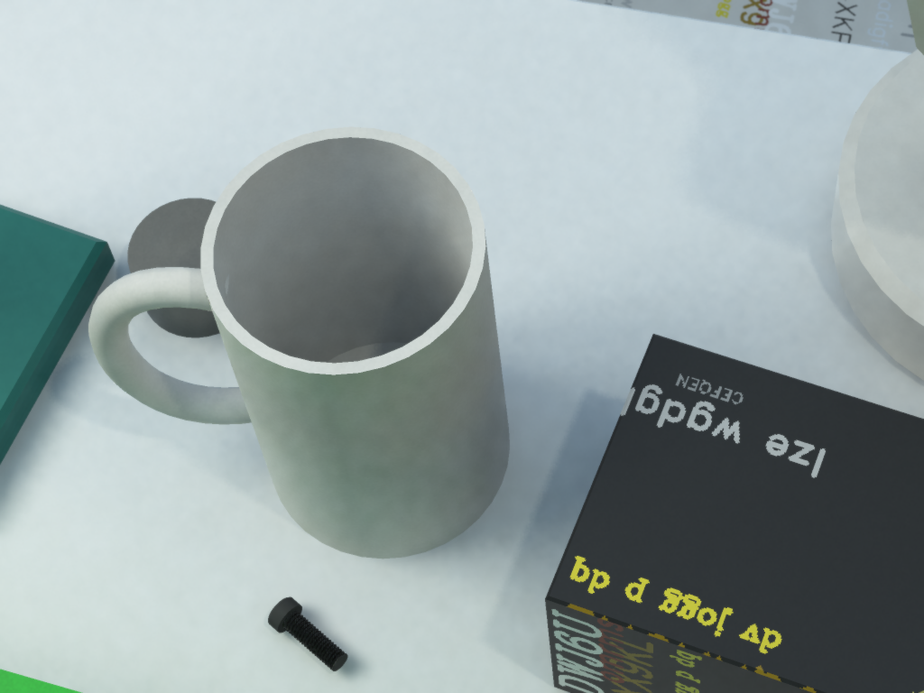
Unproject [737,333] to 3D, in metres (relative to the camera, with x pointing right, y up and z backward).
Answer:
(0.078, 0.004, -0.627)

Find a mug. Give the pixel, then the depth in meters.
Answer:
(342, 291), 0.600 meters

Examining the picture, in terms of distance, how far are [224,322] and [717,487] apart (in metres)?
0.12

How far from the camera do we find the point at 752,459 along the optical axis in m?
0.54

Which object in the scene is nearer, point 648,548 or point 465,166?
point 648,548

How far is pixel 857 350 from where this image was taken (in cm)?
62.1

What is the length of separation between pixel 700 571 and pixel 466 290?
87 millimetres

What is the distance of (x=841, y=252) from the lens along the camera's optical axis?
2.025 feet

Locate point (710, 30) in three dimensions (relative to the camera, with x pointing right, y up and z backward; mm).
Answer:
(76, 96, -676)

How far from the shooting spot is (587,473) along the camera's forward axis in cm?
61.0

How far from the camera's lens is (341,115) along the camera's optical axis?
671 mm

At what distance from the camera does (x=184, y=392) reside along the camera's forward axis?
1.942 ft

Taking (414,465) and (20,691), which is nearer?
(20,691)

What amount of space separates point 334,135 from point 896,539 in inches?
6.50

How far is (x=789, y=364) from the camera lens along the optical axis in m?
0.62

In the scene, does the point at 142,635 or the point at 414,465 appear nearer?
the point at 414,465

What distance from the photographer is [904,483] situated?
53.2 centimetres

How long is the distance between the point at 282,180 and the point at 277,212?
0.48 inches
